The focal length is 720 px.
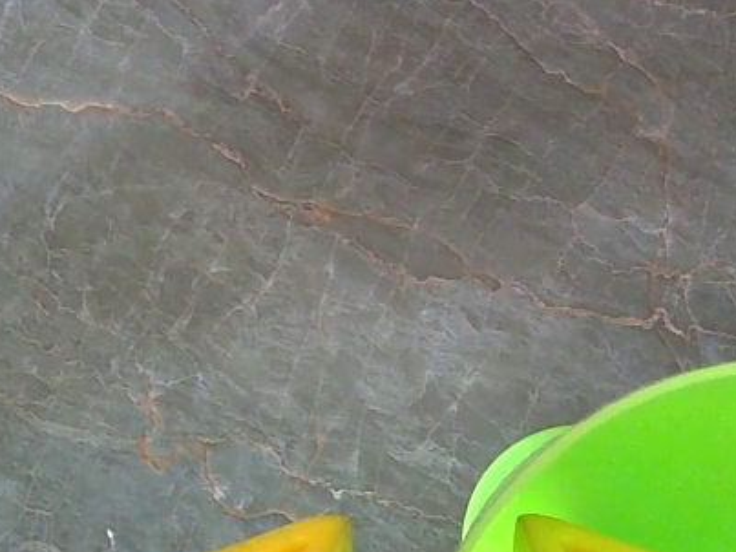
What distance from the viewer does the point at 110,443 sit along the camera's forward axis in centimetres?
25.3

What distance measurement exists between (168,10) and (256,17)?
0.036 metres

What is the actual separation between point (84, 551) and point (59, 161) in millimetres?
142

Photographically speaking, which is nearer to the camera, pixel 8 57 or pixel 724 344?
pixel 724 344

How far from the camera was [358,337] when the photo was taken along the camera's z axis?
0.811 ft

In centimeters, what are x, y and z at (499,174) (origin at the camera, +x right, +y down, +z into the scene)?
(4.7, -3.6, 25.3)

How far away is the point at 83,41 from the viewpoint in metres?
0.294

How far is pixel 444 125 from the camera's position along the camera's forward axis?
0.261 meters

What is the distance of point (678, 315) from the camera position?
0.231 metres

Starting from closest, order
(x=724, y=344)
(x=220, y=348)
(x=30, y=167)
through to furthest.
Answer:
(x=724, y=344), (x=220, y=348), (x=30, y=167)

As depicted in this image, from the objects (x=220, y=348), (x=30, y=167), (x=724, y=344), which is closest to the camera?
(x=724, y=344)

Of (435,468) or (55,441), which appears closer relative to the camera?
(435,468)

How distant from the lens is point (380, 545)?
0.754 ft

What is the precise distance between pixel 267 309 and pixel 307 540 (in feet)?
0.575

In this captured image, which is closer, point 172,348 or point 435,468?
point 435,468

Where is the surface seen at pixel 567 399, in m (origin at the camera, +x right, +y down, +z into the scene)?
(0.066, 0.041, 0.231)

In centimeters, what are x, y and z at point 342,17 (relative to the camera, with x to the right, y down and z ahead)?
(-0.9, -10.0, 27.8)

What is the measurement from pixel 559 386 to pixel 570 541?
158 mm

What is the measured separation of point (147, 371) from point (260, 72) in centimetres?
11.9

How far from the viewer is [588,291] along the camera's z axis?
0.238m

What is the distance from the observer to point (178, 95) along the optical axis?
28.1cm

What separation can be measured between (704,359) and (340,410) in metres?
0.122

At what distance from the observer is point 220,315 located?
257 millimetres
